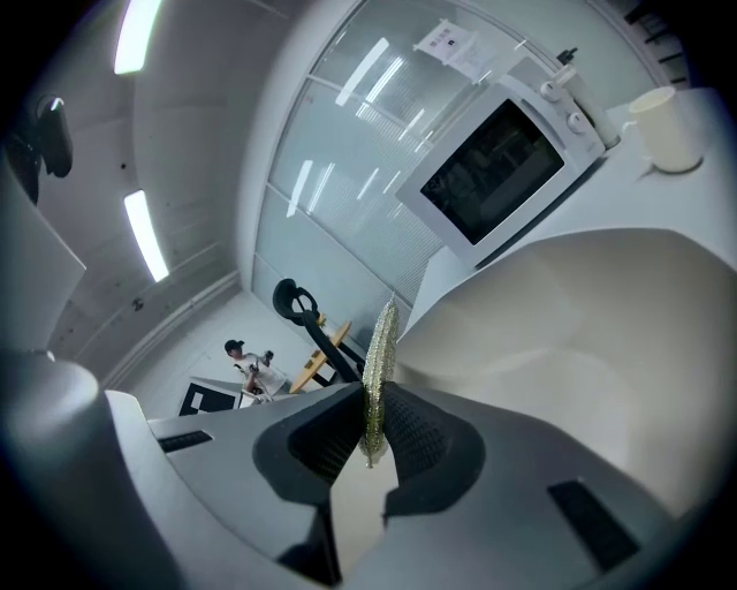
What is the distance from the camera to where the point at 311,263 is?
1.913 m

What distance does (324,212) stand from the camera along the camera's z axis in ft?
4.902

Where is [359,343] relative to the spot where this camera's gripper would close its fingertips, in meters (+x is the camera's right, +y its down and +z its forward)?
(-0.186, 0.630, 2.320)

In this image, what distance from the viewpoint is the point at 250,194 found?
63.82 inches

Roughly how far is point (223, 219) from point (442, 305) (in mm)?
3159

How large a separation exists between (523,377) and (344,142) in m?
1.611

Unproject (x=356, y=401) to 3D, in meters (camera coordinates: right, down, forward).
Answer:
(-0.010, 0.064, 0.096)

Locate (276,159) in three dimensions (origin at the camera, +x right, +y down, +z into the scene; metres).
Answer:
(-0.935, -1.325, 1.307)

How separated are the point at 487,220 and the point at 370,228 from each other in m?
1.231

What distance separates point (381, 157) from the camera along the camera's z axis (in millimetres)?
1065

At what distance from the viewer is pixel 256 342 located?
2595mm

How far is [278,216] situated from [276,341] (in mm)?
2098

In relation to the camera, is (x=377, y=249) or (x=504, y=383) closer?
(x=504, y=383)

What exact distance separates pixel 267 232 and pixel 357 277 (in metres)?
1.282

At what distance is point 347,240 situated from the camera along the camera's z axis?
5.184 feet

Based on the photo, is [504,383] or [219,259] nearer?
[504,383]

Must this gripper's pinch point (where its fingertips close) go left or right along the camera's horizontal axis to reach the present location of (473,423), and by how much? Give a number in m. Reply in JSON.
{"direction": "right", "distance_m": 0.047}

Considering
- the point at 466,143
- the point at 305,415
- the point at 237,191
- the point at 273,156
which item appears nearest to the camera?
the point at 305,415

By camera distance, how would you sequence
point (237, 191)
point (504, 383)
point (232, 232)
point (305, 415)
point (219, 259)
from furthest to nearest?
1. point (219, 259)
2. point (232, 232)
3. point (237, 191)
4. point (504, 383)
5. point (305, 415)

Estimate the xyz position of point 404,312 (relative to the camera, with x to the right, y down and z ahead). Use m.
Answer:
(0.329, 0.176, 1.804)

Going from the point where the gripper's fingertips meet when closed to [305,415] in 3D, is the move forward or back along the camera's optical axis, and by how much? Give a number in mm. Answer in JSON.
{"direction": "back", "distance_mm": 43}

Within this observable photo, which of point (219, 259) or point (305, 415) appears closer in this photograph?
point (305, 415)

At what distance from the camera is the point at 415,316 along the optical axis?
0.506 meters

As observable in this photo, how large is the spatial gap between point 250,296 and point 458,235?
141.41 inches

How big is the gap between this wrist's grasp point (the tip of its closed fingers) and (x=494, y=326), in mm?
159

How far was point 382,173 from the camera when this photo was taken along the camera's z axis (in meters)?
1.132

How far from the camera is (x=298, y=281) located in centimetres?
217.8
